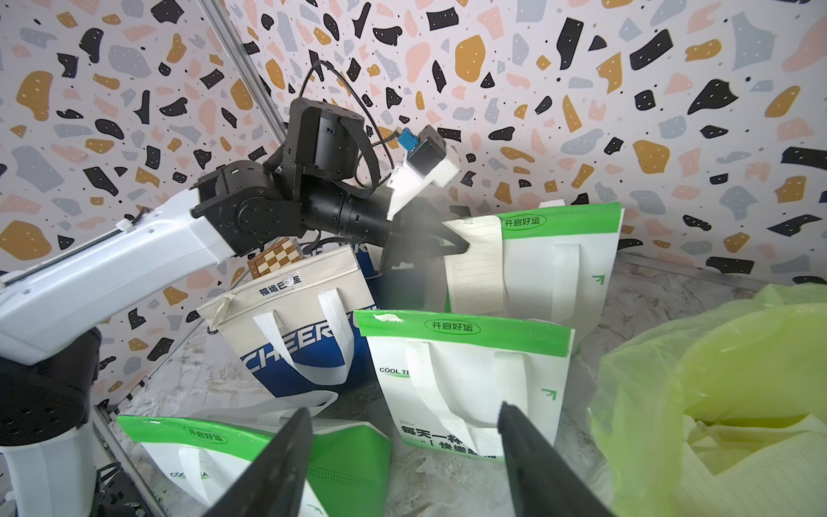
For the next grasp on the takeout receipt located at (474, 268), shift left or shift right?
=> right
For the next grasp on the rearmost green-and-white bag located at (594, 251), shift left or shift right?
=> right
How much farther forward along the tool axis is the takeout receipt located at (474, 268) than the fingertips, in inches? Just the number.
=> 10.6
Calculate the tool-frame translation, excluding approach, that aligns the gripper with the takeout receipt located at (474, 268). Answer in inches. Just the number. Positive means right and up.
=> (3.3, -3.7)
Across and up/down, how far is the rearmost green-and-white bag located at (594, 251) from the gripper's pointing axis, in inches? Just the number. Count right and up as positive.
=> (8.8, -2.5)
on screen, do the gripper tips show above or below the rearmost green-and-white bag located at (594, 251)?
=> below
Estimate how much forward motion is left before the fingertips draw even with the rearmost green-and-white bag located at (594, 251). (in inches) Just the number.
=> 10.0
